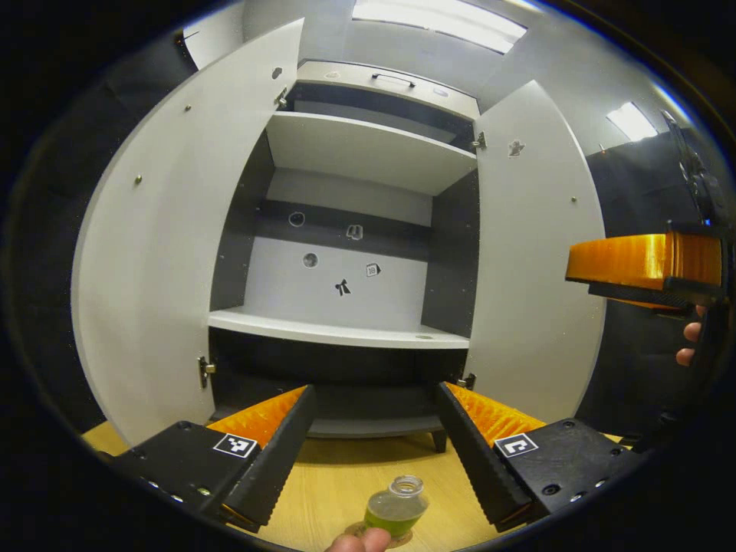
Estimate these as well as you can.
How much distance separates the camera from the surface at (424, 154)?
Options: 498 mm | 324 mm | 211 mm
498 mm
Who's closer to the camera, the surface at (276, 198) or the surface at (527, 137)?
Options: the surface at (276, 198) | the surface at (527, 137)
the surface at (527, 137)
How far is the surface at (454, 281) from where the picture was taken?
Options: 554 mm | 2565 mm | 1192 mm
554 mm
